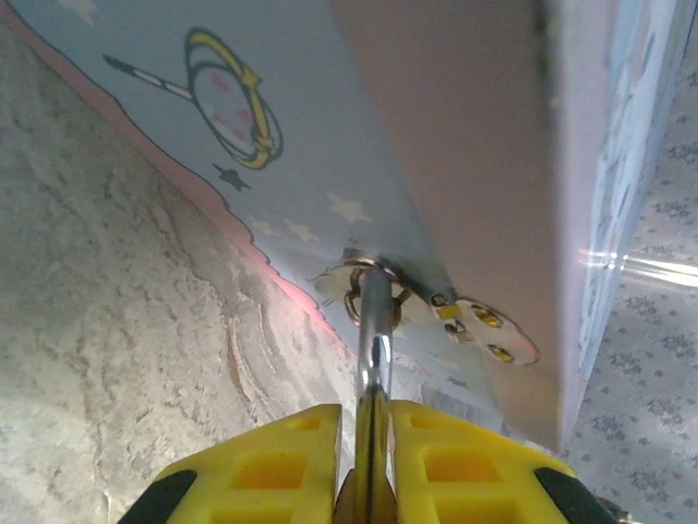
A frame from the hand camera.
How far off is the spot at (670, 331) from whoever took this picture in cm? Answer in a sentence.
The depth of the spot at (670, 331) is 71.9 centimetres.
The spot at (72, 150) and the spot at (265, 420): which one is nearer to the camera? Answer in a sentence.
Of the spot at (72, 150) and the spot at (265, 420), the camera is closer to the spot at (72, 150).
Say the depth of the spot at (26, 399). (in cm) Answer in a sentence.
The distance from the camera to the spot at (26, 399) is 7.3 centimetres.
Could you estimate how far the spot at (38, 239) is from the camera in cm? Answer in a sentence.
The depth of the spot at (38, 239) is 6.9 centimetres.
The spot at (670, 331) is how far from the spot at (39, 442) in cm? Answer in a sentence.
Measured in 3D, the distance from the spot at (39, 442) to the spot at (670, 331) is 87.8 centimetres.
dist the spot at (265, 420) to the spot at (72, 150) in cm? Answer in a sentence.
The 3D distance between the spot at (265, 420) and the spot at (72, 150) comes to 8.9 centimetres.
